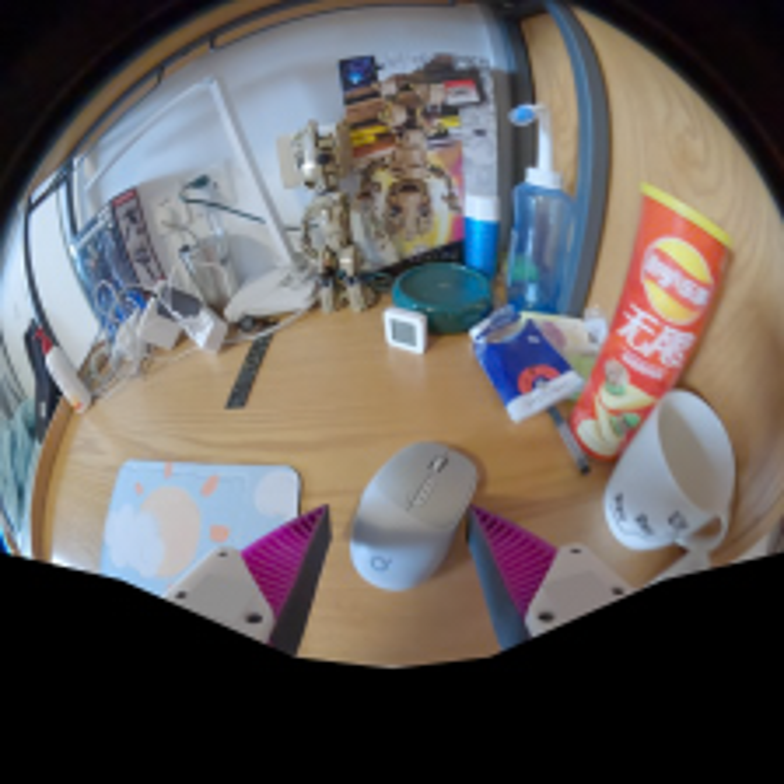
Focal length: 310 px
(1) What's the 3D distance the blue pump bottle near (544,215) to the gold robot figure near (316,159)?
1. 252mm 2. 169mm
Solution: 1
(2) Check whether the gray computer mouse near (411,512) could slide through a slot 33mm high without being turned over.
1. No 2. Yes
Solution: 1
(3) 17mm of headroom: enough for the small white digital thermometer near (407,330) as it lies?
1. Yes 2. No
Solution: 2
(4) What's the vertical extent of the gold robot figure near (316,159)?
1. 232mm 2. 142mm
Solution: 1
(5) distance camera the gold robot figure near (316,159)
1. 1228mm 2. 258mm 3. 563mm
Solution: 2
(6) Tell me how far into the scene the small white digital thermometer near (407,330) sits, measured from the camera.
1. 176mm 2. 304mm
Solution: 2
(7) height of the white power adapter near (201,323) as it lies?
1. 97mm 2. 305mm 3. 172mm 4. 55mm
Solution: 1
